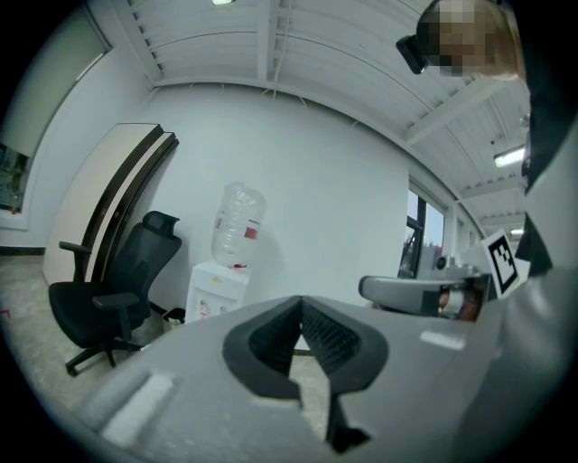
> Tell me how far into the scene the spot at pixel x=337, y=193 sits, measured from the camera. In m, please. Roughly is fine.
1.26 m
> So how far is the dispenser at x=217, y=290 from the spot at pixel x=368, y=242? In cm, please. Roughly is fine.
136 cm
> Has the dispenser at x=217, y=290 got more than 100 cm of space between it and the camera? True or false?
false
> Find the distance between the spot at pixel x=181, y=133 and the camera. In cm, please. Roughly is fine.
102 cm
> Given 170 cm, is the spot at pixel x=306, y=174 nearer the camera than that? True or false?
true
